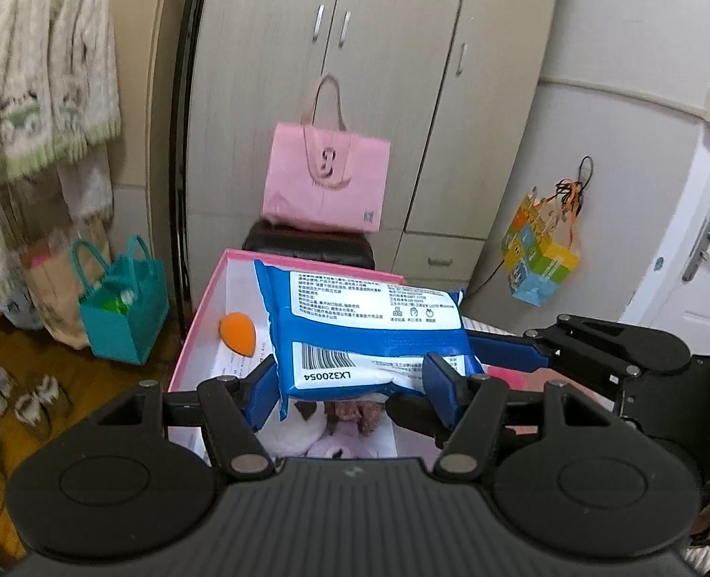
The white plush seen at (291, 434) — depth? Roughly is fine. About 0.27 m.
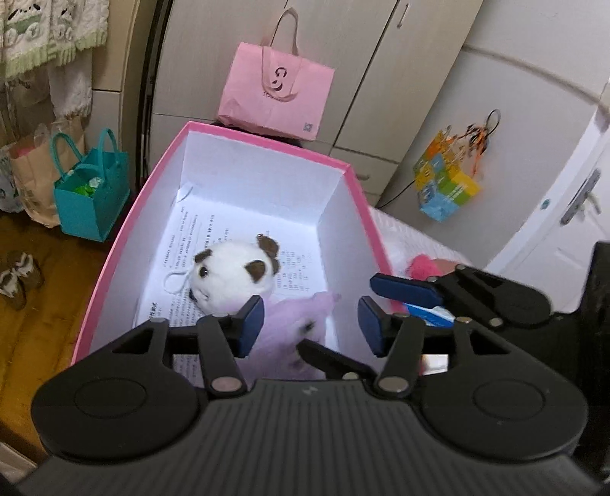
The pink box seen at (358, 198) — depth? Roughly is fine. About 0.30 m.
